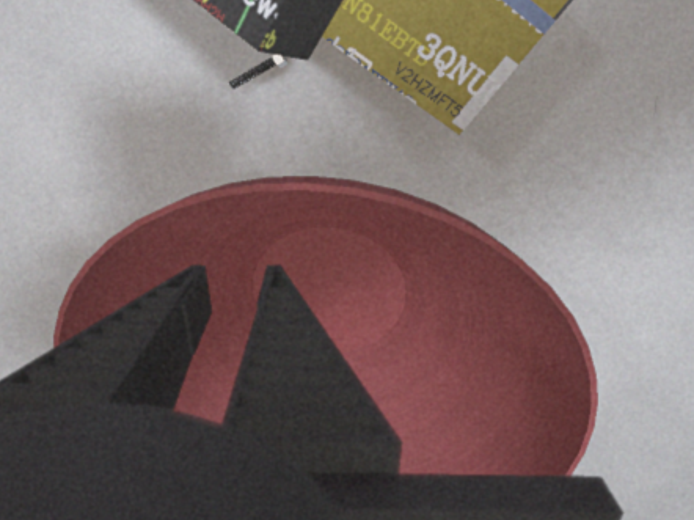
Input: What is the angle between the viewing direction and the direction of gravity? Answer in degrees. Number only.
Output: 32
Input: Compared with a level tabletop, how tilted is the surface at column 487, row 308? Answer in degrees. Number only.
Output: 54
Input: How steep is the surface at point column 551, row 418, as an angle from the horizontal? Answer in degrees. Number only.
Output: 68
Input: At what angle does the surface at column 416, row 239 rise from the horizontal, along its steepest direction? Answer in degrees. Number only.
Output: 49
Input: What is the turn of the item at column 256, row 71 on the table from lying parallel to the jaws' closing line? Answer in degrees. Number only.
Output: 27
